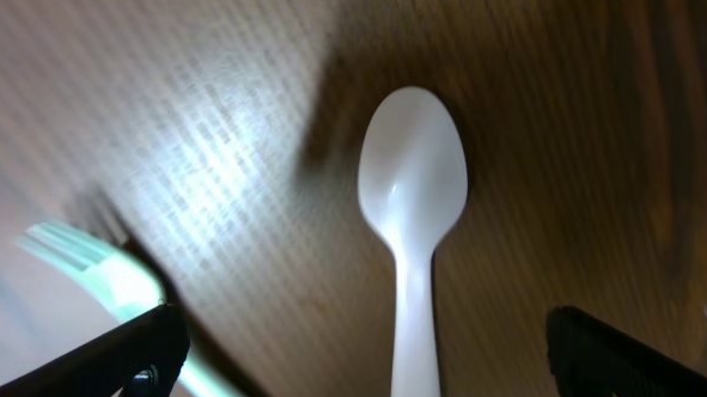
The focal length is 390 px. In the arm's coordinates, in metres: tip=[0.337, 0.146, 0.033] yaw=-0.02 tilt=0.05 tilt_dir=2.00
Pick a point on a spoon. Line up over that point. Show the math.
Spoon: pixel (413, 175)
Spot straight below the gripper: (362, 235)
Offset right in the image ≈ 0.016 m
Offset up in the image ≈ 0.023 m
Image right, in the arm's axes = (cos(yaw), sin(yaw)) = (cos(-0.02), sin(-0.02)) = (1.000, -0.020)
Image up, in the arm's axes = (-sin(yaw), cos(yaw)) = (0.020, 1.000)
Move = offset right × image right + offset up × image up = 0.016 × (1.000, -0.020) + 0.023 × (0.020, 1.000) = (0.016, 0.023) m
Goal = tip + move = (0.337, 0.146) + (0.016, 0.023) = (0.353, 0.169) m
Distance to move = √(0.016² + 0.023²) = 0.028 m
Lined up to begin with (within 0.02 m)? 0.028 ≥ 0.02, so no
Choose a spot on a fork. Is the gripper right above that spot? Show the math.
Fork: pixel (108, 272)
Spot straight below the gripper: (362, 235)
Offset right in the image ≈ -0.095 m
Offset up in the image ≈ -0.017 m
Image right, in the arm's axes = (cos(yaw), sin(yaw)) = (cos(-0.02), sin(-0.02)) = (1.000, -0.020)
Image up, in the arm's axes = (-sin(yaw), cos(yaw)) = (0.020, 1.000)
Move = offset right × image right + offset up × image up = -0.095 × (1.000, -0.020) + (-0.017) × (0.020, 1.000) = (-0.095, -0.015) m
Goal = tip + move = (0.337, 0.146) + (-0.095, -0.015) = (0.242, 0.131) m
Distance to move = √((-0.095)² + (-0.015)²) = 0.096 m
Lined up (within 0.02 m)? 0.096 ≥ 0.02, so no
